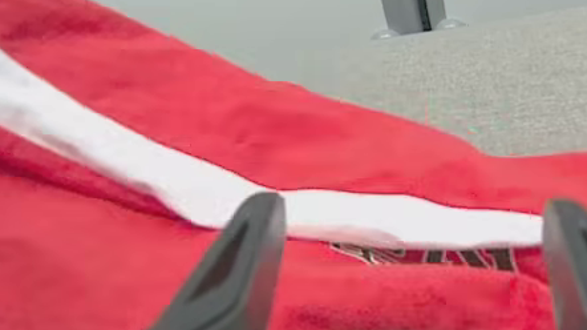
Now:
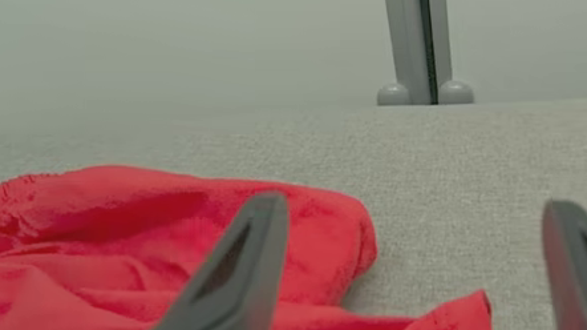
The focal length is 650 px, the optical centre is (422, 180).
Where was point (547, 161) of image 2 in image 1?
[550, 66]
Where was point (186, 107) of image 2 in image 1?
hidden
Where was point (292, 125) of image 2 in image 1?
[266, 66]
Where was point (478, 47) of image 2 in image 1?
out of view
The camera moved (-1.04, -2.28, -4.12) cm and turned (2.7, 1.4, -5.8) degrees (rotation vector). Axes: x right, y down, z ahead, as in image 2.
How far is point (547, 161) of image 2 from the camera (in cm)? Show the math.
In image 1: (550, 66)
Lens distortion: small
With the camera's turn undone = (550, 66) rotated by (-2.7, -1.4, 5.8) degrees = (542, 110)
Shift in y = 110 − 161 = -51 px
Pixels from centre = 110 − 180 = -70 px
Depth = (focal length × move down − pixels from centre × move ahead) ÷ shift = (650 × (-2.28) − (-70) × (-4.12)) ÷ (-51) = (-1482 − 288.4) ÷ (-51) = -1770.4 ÷ (-51) = 34.7 cm
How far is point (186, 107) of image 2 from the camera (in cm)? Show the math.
In image 1: hidden, so can't triangulate
Depth by eye ≈ 78.7 cm
